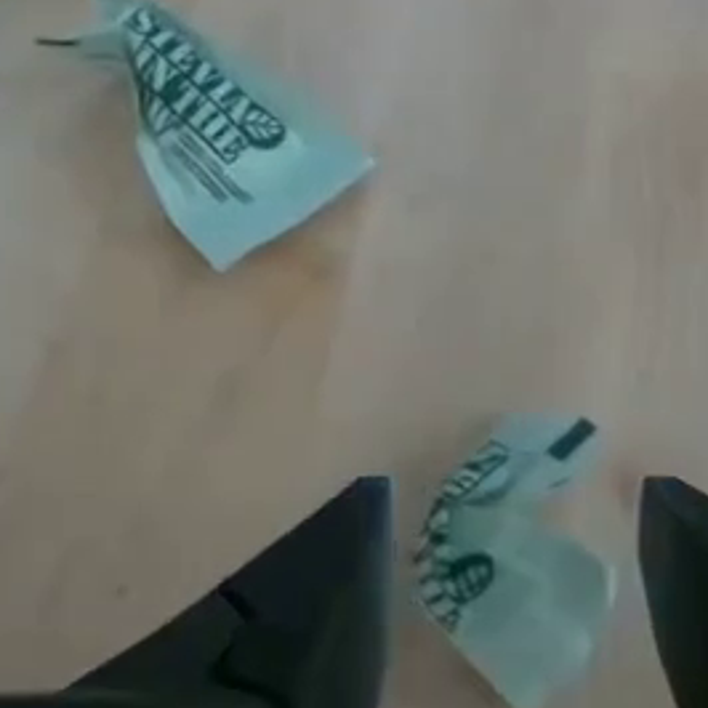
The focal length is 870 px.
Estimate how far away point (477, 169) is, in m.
0.163
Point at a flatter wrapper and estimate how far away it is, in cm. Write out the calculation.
Position in the image: (224, 137)
Edges: (104, 23), (302, 221)
Span in pixels = √((302 - 104)² + (221 - 23)²) = 280 px
Physical span ≈ 4.9 cm
Depth = focal length × physical span / span in pixels = 870 × 4.9 / 280 = 15.2 cm
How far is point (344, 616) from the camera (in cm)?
7.5
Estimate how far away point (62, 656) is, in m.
0.126
